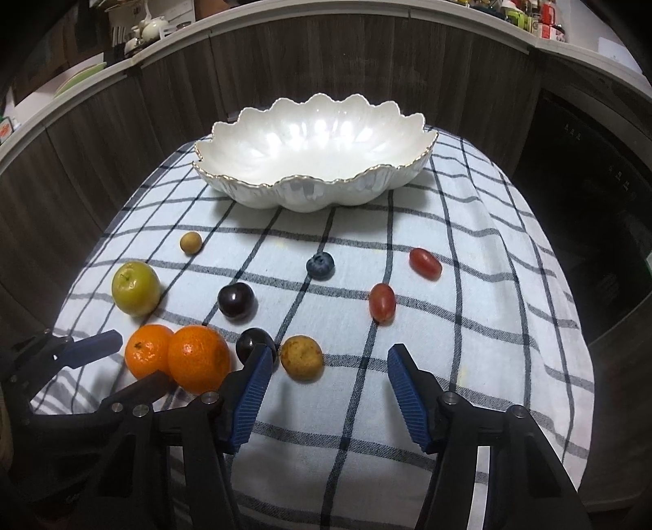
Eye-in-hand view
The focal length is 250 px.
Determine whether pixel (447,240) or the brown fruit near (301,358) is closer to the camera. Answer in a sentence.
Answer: In the depth comparison of pixel (447,240) and the brown fruit near (301,358), the closer one is the brown fruit near (301,358).
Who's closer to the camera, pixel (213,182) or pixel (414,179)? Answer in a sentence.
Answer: Measured from the camera, the closer of pixel (213,182) and pixel (414,179) is pixel (213,182).
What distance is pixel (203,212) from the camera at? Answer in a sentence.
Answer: Seen from the camera, pixel (203,212) lies at a depth of 26.3 cm.
